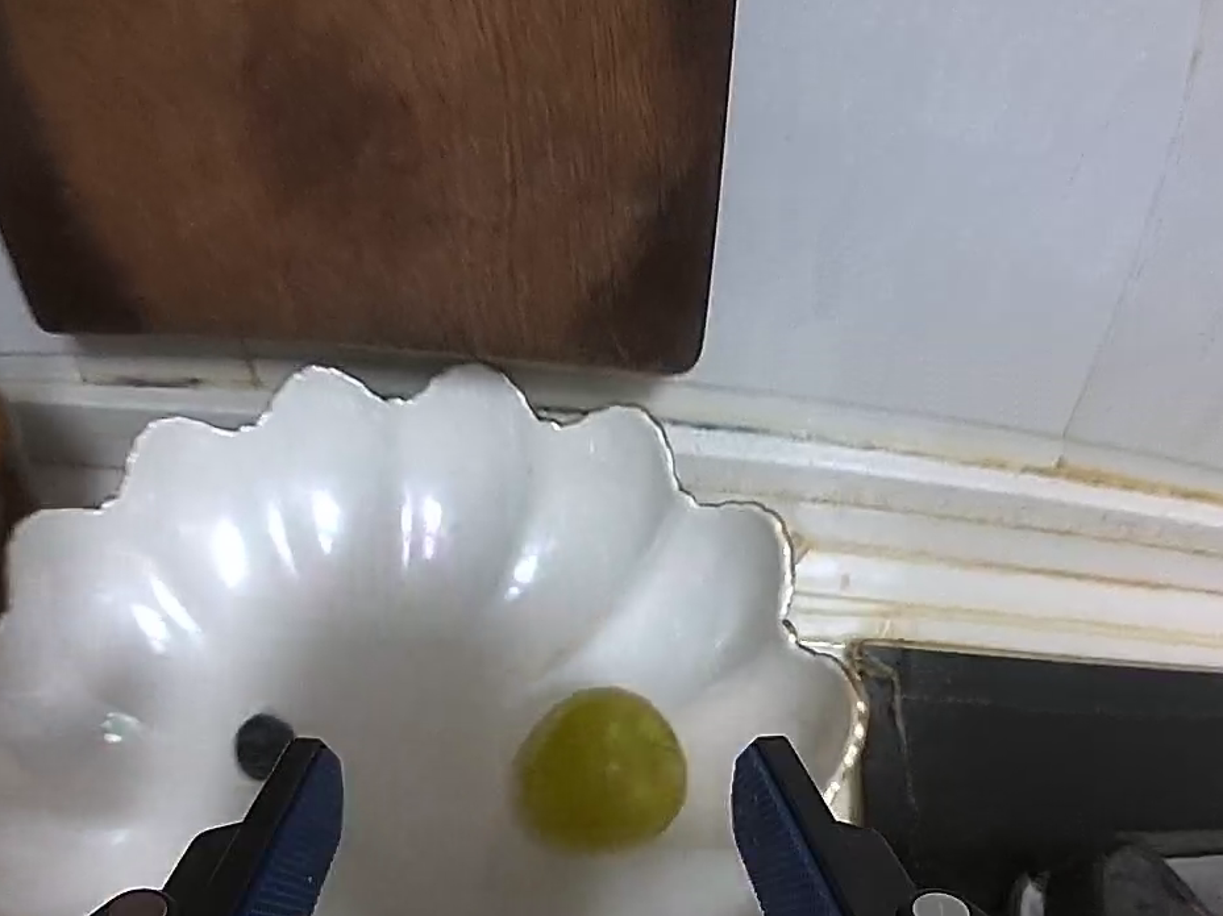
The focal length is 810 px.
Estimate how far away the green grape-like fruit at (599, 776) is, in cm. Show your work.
Physical size ≈ 4.7 cm
Endpoints: (594, 687), (605, 854)
Apparent size = √((605 - 594)² + (854 - 687)²) = 167 px
Distance from the camera = focal length · physical size / apparent size = 810 · 4.7 / 167 = 22.8 cm
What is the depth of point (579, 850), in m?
0.233
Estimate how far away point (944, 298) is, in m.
0.241
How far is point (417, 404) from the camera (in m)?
0.297
